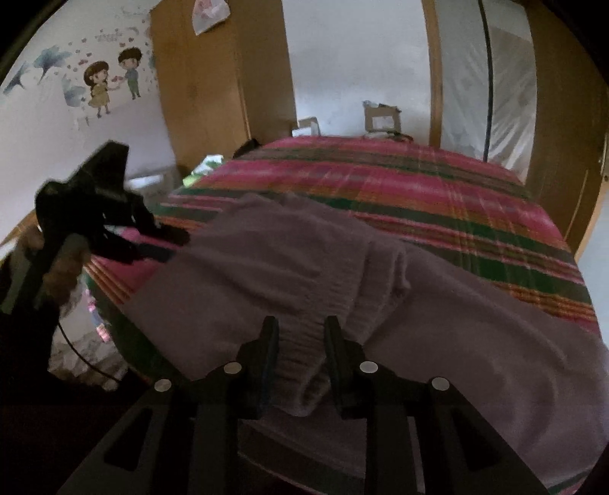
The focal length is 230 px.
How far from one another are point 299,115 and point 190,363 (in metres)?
1.794

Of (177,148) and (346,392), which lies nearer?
(346,392)

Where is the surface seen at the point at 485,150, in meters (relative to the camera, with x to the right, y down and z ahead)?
(1.349, -0.822, 1.198)

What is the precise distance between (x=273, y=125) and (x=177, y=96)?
0.747 metres

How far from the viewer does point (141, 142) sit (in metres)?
1.247

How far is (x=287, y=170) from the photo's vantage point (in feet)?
1.478

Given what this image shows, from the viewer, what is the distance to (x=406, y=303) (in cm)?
15.3

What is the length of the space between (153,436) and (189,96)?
1.702m

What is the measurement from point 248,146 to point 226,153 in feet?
1.848

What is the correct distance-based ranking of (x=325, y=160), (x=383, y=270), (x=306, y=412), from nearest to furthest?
(x=306, y=412)
(x=383, y=270)
(x=325, y=160)

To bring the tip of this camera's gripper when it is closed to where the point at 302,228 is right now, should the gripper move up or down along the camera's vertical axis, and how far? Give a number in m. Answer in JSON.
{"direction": "up", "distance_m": 0.065}

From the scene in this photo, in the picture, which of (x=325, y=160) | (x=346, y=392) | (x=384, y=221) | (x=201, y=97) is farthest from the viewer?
(x=201, y=97)

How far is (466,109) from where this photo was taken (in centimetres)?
109.0

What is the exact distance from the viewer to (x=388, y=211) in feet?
0.953

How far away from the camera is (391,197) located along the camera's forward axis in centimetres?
32.0

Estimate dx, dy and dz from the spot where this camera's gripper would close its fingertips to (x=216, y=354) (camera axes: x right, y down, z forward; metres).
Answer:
(-0.057, 0.023, 0.005)

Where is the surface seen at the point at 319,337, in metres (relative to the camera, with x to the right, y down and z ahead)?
(0.009, 0.044, 0.133)

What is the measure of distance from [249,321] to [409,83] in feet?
5.142

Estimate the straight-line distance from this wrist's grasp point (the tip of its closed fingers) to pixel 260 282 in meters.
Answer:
0.058

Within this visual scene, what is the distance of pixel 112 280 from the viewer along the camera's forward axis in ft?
0.815

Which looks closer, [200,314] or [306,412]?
[306,412]

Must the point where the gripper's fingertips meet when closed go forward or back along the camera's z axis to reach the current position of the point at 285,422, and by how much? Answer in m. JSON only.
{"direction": "back", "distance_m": 0.022}

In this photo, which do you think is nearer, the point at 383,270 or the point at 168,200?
the point at 383,270

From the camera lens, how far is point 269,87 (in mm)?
1166

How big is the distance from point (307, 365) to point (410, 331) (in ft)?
0.230

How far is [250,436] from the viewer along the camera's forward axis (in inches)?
4.39

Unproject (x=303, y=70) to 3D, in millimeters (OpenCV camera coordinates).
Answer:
(-3, -1338, 1248)
